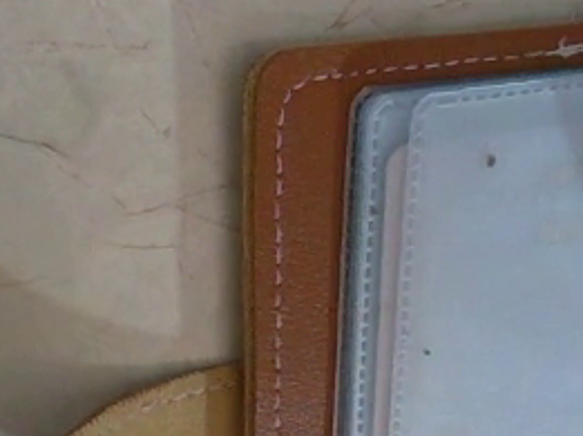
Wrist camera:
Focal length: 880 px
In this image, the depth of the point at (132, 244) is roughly 0.109 meters.
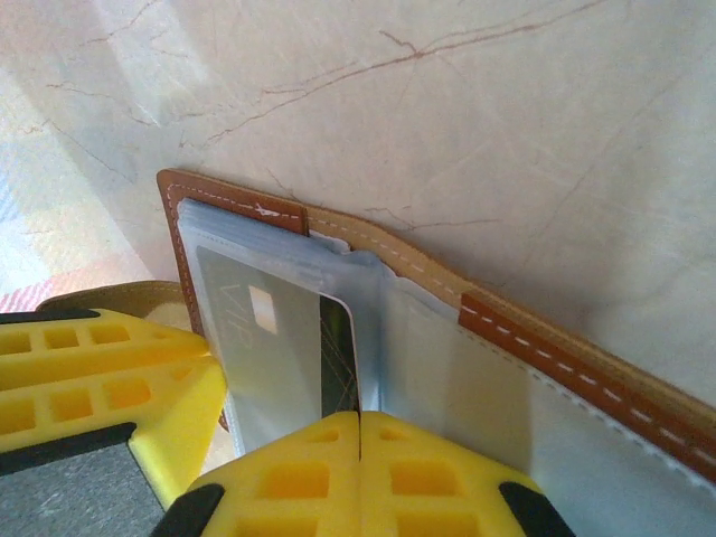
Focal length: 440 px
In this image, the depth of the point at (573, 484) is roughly 0.069 meters.
